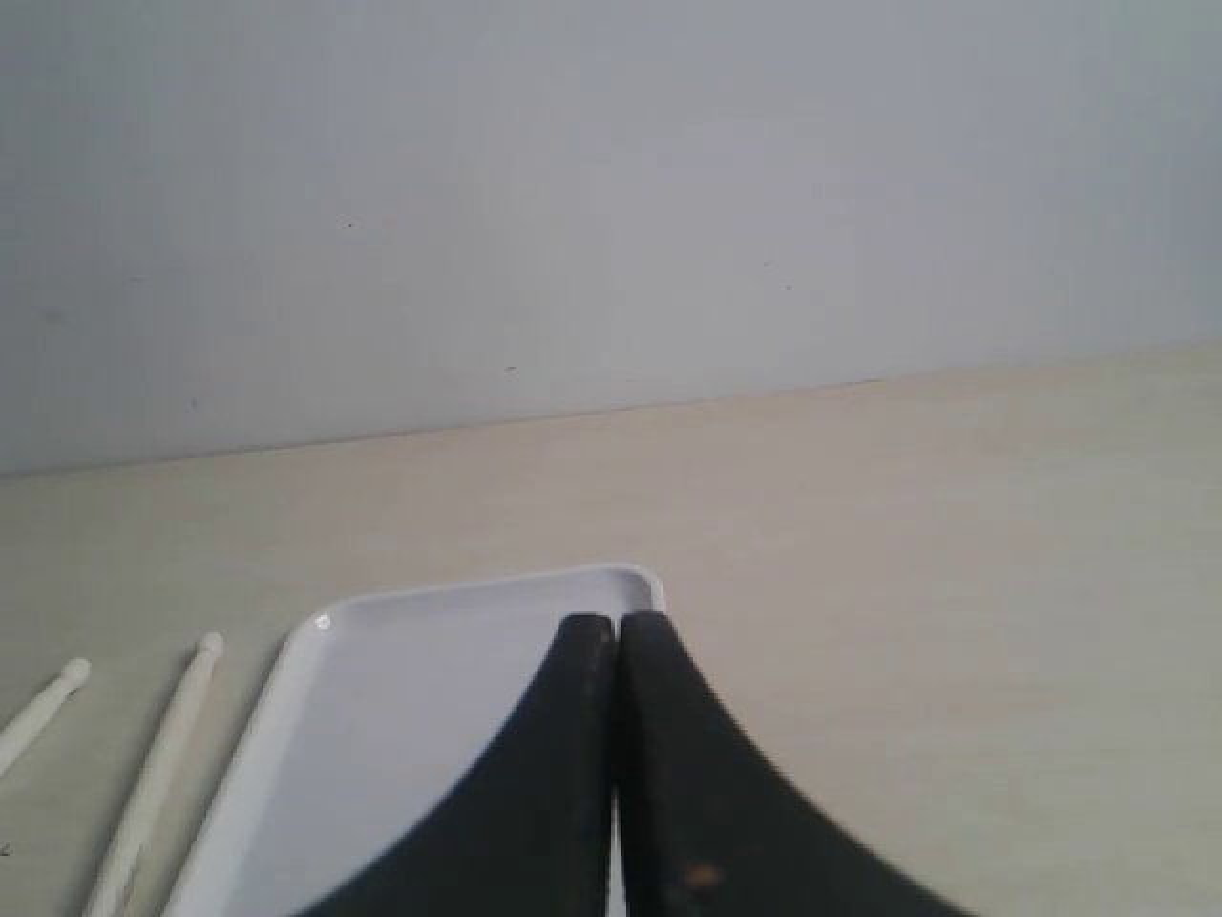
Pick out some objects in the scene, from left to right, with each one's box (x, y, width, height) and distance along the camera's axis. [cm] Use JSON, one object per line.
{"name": "white stick", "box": [84, 634, 139, 283], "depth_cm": 39.3}
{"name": "white plastic tray", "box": [166, 564, 498, 353], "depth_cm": 43.5}

